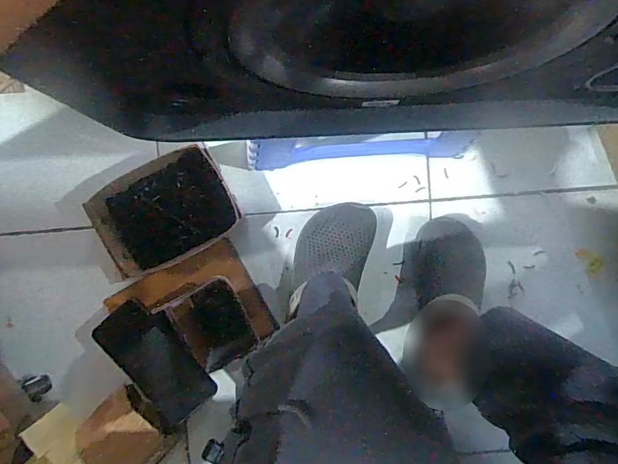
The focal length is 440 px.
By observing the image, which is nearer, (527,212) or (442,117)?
(442,117)

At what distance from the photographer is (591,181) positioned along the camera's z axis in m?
0.667

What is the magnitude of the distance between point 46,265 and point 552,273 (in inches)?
30.44

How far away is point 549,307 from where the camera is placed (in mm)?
682

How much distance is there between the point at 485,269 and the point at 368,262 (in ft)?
0.580

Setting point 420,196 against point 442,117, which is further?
point 420,196

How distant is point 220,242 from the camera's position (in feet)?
2.172

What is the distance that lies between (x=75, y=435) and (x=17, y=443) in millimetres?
67

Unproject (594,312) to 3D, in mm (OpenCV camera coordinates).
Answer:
(445, 125, 688)

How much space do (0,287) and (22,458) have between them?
23.9 centimetres

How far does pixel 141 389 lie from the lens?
599mm

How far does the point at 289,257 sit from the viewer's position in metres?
0.668

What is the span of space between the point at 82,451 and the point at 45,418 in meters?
0.068

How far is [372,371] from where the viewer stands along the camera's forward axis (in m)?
0.663

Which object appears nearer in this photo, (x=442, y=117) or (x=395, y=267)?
(x=442, y=117)

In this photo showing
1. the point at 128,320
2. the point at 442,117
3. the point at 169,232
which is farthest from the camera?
the point at 169,232

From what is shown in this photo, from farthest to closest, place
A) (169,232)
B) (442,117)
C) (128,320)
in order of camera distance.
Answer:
(169,232) → (128,320) → (442,117)

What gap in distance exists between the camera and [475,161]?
2.195 feet

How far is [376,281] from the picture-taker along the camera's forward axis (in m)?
0.671

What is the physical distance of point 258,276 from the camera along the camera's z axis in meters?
0.671

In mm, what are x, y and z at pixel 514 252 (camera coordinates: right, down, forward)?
(315, 31, 678)

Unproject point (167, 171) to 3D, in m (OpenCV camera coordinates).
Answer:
(-0.205, -0.088, 0.642)

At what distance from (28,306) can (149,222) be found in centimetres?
22.8
